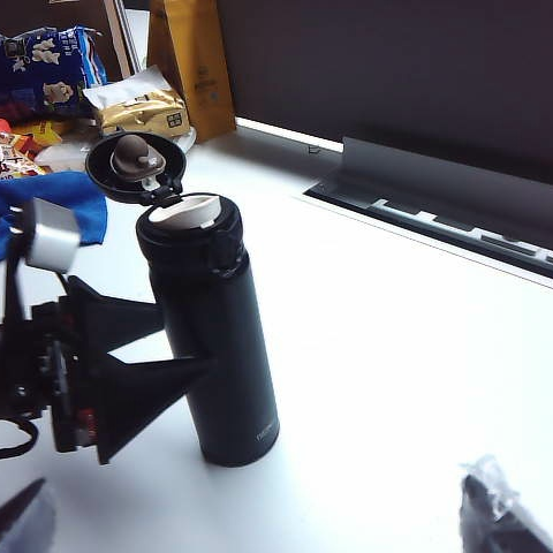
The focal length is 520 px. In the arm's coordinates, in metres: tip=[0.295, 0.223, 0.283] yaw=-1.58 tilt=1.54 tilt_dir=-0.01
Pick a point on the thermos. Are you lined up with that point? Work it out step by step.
Thermos: pixel (226, 346)
Spot straight below the gripper: below the image
Error right in the image ≈ -0.057 m
Error up in the image ≈ 0.191 m
Image right, in the arm's axes = (cos(yaw), sin(yaw)) = (cos(-1.58), sin(-1.58)) = (-0.009, -1.000)
Image up, in the arm's axes = (-sin(yaw), cos(yaw)) = (1.000, -0.009)
Move = error right × image right + error up × image up = -0.057 × (-0.009, -1.000) + 0.191 × (1.000, -0.009) = (0.192, 0.055) m
Goal = tip + move = (0.295, 0.223) + (0.192, 0.055) = (0.487, 0.278) m
Length of the move = √(0.192² + 0.055²) = 0.200 m
Lined up (within 0.02 m)? 0.200 ≥ 0.02, so no
